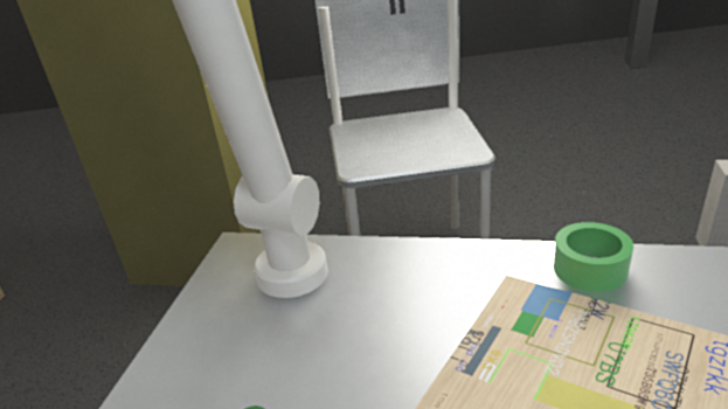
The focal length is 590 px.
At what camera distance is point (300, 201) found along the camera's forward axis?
0.803 metres

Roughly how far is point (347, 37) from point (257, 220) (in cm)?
110.5

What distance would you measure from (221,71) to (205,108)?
100.3cm

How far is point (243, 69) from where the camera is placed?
675 mm

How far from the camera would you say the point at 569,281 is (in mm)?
816

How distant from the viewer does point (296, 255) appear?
0.848 metres

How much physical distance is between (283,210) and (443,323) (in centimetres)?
26.2

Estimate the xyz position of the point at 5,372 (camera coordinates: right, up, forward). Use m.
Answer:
(-1.057, -0.494, 1.720)

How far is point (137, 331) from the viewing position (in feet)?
5.978

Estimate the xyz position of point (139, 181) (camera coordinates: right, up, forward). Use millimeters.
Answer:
(-681, 68, 1798)

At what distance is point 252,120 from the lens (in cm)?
71.2

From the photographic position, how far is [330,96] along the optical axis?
1.864 m

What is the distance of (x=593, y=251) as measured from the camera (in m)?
0.874

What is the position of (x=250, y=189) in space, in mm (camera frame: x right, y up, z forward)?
(-152, 19, 790)

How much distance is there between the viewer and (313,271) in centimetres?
85.3

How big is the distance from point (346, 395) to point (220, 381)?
16.4cm
